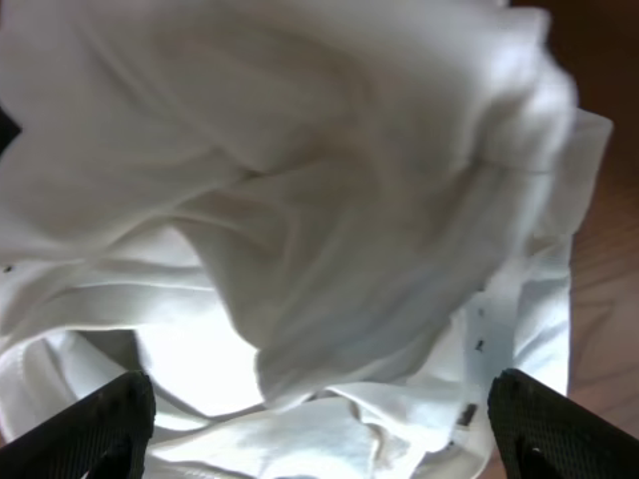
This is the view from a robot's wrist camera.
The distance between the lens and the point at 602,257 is 254 millimeters.
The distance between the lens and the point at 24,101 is 139 millimeters.
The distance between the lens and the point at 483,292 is 159 millimeters.
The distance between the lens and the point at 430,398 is 149 millimeters.
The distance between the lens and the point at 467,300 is 156 millimeters.
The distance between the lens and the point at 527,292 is 201 millimeters.
